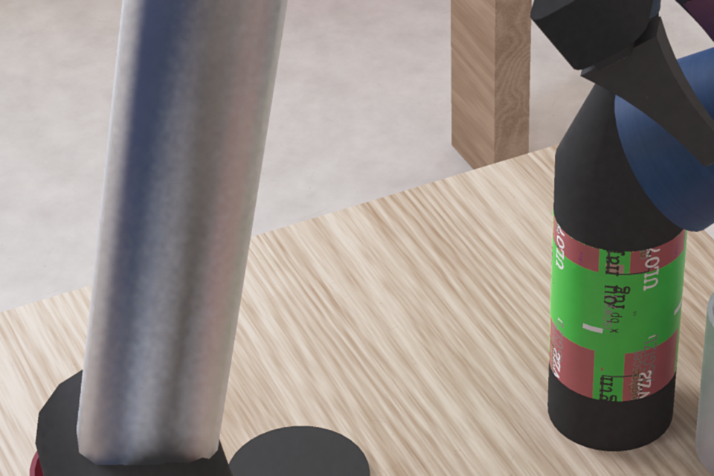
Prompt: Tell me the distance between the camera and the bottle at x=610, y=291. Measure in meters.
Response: 1.18 m

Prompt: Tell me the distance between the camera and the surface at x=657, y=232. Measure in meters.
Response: 1.16 m

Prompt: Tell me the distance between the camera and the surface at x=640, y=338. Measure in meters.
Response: 1.20 m

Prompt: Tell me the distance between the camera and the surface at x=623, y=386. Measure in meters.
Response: 1.22 m

